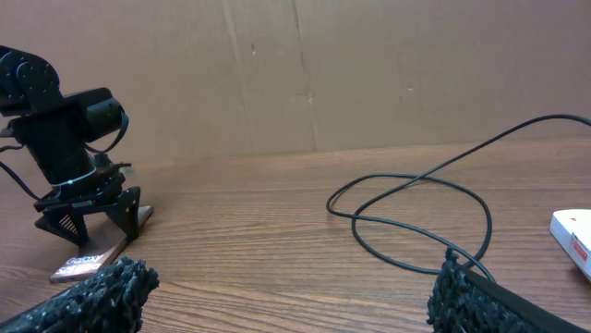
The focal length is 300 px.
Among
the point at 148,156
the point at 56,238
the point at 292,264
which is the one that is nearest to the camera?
the point at 292,264

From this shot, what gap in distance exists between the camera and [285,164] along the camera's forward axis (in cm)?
62.0

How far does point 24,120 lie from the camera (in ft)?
1.188

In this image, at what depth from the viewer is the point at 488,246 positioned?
32.8 centimetres

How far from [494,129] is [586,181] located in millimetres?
170

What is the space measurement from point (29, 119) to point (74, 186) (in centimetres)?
9.6

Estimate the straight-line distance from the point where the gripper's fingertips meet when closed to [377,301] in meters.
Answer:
0.237

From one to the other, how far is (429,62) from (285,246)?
402 millimetres

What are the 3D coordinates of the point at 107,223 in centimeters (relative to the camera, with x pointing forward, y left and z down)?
(52.8, 32.9, 10.3)

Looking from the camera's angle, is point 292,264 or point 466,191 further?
point 466,191

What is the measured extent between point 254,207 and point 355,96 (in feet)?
0.951

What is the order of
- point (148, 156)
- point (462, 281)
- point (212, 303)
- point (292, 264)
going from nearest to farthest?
point (462, 281) < point (212, 303) < point (292, 264) < point (148, 156)

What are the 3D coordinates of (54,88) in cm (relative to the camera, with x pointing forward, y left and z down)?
(36.5, 29.3, -9.4)

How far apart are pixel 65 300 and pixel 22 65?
1.303ft

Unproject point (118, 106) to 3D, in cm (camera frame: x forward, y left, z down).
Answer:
(44.8, 26.2, -8.7)

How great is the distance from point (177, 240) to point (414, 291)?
32.9 centimetres

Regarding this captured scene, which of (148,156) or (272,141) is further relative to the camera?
(148,156)

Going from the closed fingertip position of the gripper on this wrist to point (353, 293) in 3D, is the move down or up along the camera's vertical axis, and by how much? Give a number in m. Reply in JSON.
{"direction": "down", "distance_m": 0.097}

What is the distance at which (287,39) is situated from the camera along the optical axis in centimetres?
57.3

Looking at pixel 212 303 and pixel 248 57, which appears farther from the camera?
pixel 248 57

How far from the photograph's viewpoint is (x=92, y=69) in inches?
28.78

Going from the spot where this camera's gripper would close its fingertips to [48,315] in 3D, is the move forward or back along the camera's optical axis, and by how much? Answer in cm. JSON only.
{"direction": "back", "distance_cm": 3.6}

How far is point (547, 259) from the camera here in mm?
300

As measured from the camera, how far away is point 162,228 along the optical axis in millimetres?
487

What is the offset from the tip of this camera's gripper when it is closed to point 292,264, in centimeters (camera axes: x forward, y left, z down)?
(26.5, 0.1, 8.4)

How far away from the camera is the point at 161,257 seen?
417 millimetres

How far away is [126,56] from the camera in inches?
27.10
